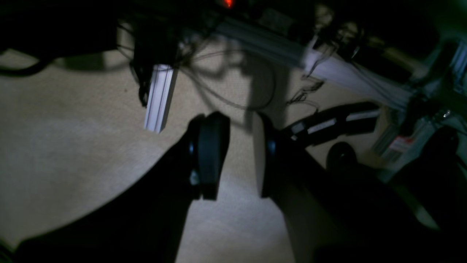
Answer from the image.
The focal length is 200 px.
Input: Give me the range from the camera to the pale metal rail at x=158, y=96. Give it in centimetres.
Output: approx. 53.4 centimetres
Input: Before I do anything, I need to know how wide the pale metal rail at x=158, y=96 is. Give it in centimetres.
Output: approx. 6.1 centimetres
